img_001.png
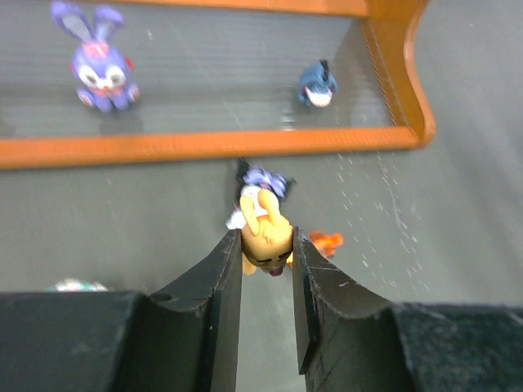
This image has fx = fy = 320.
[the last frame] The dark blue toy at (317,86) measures 0.032 m across.
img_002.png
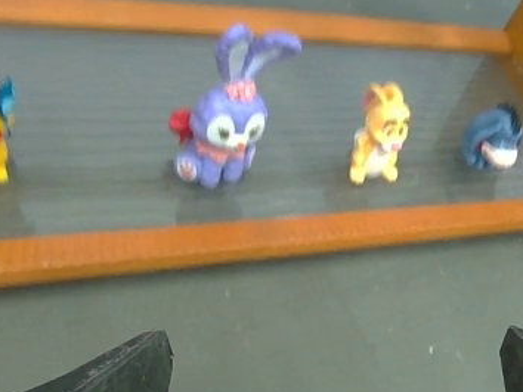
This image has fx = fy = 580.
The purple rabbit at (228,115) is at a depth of 0.261 m.
